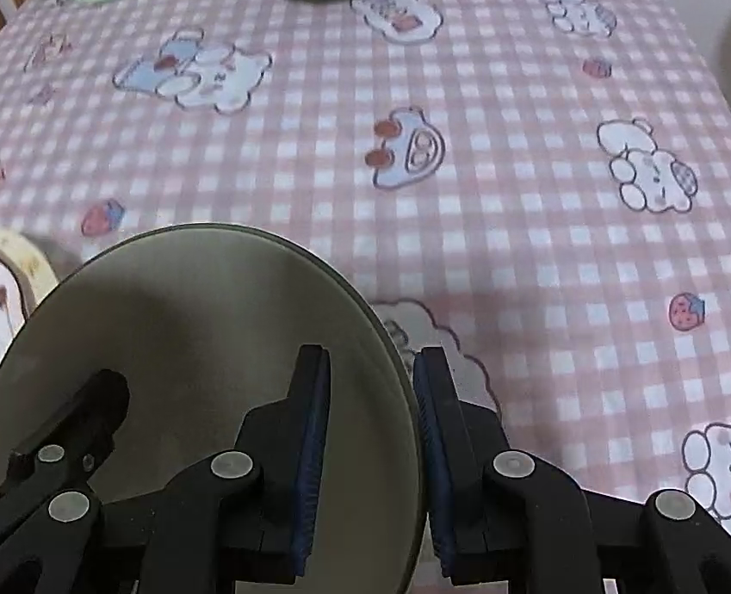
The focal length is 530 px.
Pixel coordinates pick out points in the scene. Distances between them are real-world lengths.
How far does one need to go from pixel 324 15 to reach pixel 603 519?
418 millimetres

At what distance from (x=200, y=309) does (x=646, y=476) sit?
0.216 m

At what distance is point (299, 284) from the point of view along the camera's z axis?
4.66 inches

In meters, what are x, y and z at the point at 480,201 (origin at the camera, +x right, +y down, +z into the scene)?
(0.066, -0.054, 0.296)

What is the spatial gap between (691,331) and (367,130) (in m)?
0.232

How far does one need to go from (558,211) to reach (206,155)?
8.77 inches

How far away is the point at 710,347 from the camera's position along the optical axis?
24.6cm

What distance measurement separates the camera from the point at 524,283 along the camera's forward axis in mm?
272

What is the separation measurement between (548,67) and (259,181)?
224mm

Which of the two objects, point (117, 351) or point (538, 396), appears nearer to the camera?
point (117, 351)

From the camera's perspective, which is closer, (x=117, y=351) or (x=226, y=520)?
(x=226, y=520)

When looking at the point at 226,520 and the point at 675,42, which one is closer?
the point at 226,520

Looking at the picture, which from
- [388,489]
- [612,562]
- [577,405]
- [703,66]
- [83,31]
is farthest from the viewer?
[83,31]

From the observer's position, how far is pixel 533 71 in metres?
0.345

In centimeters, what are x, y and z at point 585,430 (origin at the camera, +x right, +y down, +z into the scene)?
(10.5, 6.7, 23.5)

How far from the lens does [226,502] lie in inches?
2.86

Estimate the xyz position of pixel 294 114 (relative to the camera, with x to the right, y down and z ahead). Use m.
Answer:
(-0.047, -0.121, 0.337)

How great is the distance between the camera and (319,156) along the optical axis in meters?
0.318

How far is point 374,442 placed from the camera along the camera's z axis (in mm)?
106

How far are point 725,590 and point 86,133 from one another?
422mm

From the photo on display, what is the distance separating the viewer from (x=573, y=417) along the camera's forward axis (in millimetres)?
239

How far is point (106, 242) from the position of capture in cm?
29.9

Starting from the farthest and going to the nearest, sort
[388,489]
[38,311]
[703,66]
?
[703,66]
[38,311]
[388,489]
